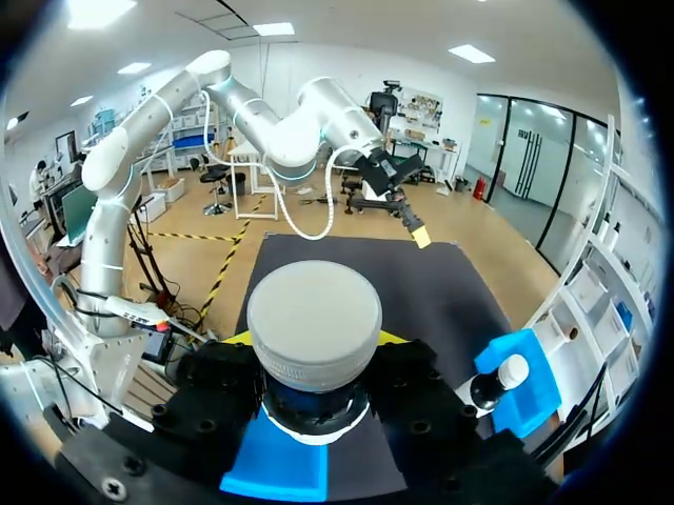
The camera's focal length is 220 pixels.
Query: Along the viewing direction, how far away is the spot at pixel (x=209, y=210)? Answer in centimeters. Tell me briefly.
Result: Somewhere near 227cm.
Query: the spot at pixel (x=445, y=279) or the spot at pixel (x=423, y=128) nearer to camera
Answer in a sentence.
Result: I'd say the spot at pixel (x=445, y=279).
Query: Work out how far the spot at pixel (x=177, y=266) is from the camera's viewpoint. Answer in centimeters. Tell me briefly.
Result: Close to 154cm.
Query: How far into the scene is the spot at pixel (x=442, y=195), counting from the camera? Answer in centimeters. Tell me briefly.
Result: Estimated at 340cm.
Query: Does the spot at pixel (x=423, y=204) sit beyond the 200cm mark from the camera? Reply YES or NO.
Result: YES.
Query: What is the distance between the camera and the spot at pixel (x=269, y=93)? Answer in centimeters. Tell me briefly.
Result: About 331cm.
